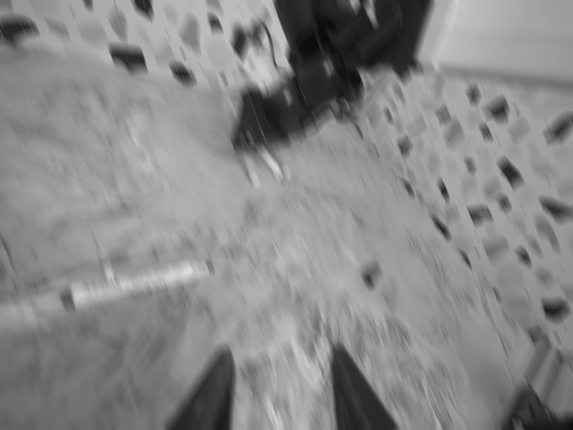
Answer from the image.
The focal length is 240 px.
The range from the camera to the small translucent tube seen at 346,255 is forty centimetres.
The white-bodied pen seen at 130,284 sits twenty-three centimetres from the camera.
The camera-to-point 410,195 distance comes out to sixty-seven centimetres.
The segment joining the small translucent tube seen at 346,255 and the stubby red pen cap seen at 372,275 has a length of five centimetres.
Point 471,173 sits sixty-two centimetres from the camera.
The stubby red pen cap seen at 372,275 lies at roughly thirty-nine centimetres from the camera.
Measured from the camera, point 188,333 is twenty-three centimetres away.
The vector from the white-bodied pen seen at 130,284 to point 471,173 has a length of seventy-five centimetres.
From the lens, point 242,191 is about thirty-nine centimetres away.
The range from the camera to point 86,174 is twenty-nine centimetres.
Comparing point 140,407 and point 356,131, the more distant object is point 356,131.
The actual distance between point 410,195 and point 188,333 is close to sixty-four centimetres.
